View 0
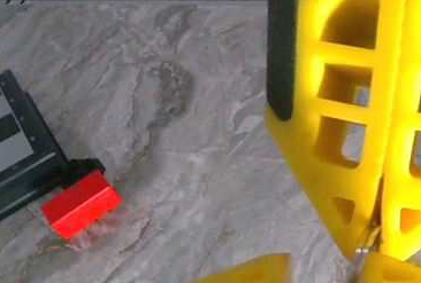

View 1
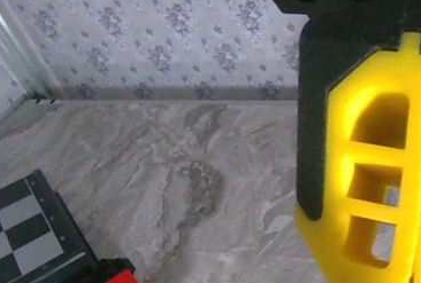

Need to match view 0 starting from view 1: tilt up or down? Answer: down
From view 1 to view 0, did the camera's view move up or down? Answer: down
